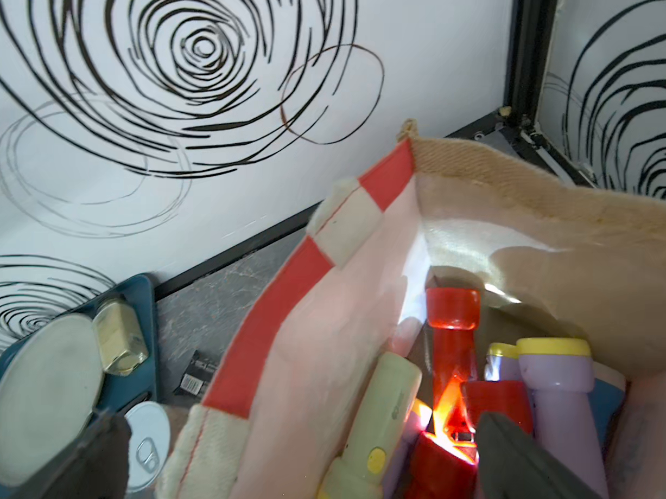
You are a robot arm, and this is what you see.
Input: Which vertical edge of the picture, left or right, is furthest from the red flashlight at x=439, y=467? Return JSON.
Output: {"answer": "left"}
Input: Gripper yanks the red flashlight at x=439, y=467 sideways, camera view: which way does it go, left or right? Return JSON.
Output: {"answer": "left"}
